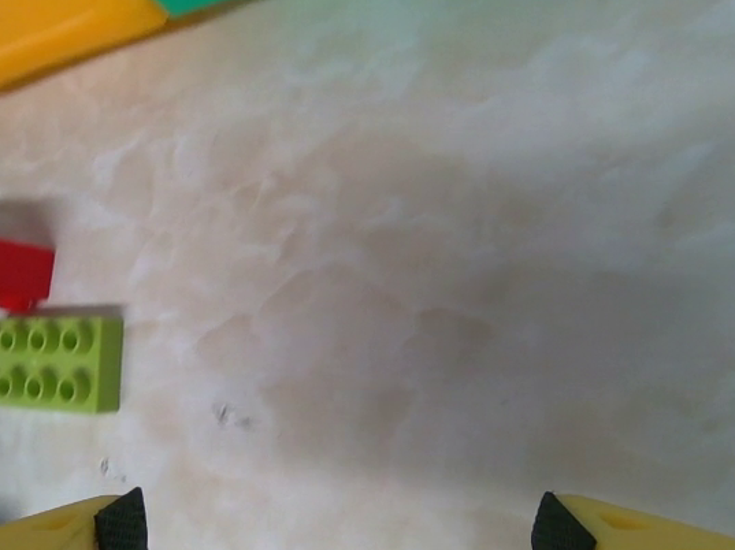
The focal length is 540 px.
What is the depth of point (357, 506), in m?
0.142
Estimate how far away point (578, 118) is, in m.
0.127
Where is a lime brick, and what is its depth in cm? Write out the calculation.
Position in the image: (48, 364)
Opposite edges: (45, 318), (45, 409)
Span in pixels = 409 − 318 = 91 px
Actual span ≈ 3.1 cm
Distance = focal length × actual span / span in pixels = 540 × 3.1 / 91 = 18.4 cm
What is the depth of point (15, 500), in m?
0.198
